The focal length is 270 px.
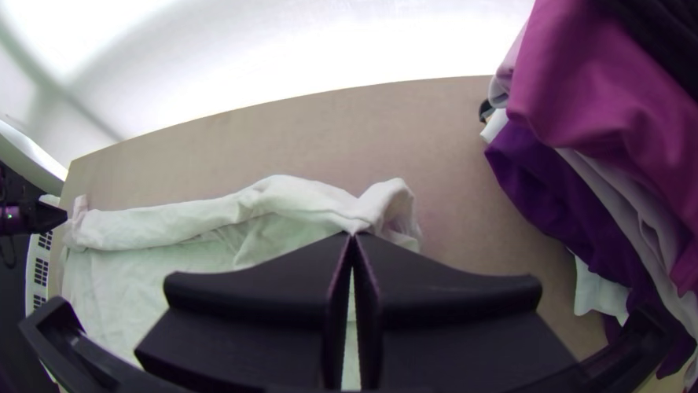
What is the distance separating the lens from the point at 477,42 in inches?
10.32

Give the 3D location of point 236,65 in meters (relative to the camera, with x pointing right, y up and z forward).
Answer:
(-0.157, 0.176, 0.316)

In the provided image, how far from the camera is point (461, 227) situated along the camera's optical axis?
20.1 cm

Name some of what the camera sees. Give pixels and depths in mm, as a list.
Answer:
- t-shirt (290, 203): 161 mm

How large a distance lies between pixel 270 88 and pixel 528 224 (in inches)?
12.47

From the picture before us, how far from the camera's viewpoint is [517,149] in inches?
5.07

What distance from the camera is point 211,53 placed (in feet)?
0.97

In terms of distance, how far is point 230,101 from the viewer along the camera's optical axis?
12.32 inches

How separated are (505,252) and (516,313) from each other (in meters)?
0.17

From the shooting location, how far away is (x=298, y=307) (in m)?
0.04

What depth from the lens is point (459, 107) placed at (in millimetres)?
237

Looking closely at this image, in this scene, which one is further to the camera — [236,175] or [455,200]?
[236,175]

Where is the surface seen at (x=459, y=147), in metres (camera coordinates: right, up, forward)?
(0.099, 0.042, 0.224)

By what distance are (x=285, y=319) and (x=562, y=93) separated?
10.7 cm

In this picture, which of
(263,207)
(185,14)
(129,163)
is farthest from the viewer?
(129,163)

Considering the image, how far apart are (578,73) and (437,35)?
248 mm

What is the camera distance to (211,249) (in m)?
0.21
